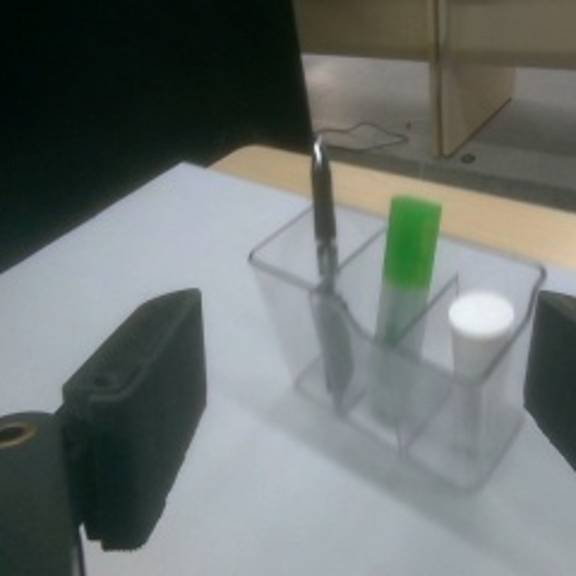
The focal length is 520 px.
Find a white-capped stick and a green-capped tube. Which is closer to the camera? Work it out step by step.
White-capped stick: at (476, 344), depth ~ 21.4 cm
Green-capped tube: at (404, 282), depth ~ 25.0 cm
Comparison: 21.4 < 25.0
Answer: white-capped stick
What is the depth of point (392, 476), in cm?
26.9
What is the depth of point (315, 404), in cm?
31.3
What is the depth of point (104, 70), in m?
1.097
